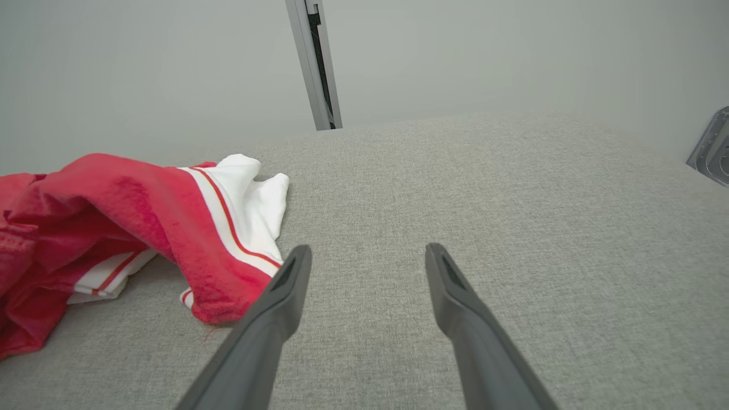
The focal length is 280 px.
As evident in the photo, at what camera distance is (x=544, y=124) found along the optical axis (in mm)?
342

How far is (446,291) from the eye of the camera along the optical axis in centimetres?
8.2

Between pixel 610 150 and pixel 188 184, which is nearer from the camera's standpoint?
pixel 188 184

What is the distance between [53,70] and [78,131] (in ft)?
0.47

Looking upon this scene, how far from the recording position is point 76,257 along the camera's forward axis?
0.16 m

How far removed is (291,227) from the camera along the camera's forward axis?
220mm

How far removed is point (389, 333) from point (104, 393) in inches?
6.05

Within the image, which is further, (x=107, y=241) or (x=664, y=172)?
(x=664, y=172)

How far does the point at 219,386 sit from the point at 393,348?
0.348 ft

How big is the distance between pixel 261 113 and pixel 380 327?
0.61m

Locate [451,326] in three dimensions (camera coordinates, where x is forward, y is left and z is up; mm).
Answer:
(80, -26, -35)

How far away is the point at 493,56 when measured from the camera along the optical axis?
0.57 meters

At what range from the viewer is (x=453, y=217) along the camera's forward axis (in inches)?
8.41

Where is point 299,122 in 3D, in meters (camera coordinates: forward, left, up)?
(0.659, 0.145, 0.192)

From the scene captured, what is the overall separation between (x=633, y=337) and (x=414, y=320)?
110mm

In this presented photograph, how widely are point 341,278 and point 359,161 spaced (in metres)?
0.15

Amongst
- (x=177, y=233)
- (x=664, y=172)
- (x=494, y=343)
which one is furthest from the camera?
(x=664, y=172)

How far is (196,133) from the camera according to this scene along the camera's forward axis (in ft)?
2.18

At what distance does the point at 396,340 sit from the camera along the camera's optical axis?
0.15 meters

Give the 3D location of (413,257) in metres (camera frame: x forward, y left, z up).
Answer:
(0.187, -0.034, -0.035)

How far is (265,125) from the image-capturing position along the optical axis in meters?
0.66

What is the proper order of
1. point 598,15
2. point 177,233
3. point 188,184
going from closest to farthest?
point 177,233 < point 188,184 < point 598,15

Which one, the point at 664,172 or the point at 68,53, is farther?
the point at 68,53
